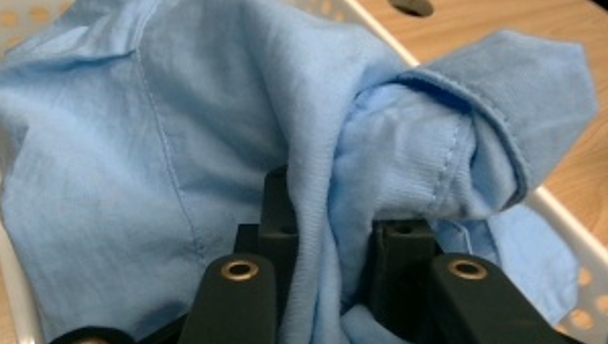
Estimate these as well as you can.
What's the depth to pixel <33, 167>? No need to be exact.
11 cm
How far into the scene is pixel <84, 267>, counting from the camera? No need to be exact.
10 cm
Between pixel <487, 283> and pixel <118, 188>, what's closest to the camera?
pixel <487, 283>
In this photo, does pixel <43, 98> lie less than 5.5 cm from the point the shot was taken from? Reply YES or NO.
NO
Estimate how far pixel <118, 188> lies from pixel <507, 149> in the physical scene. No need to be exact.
9 cm
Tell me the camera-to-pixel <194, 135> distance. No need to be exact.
12 cm
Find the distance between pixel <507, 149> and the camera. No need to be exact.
9 cm
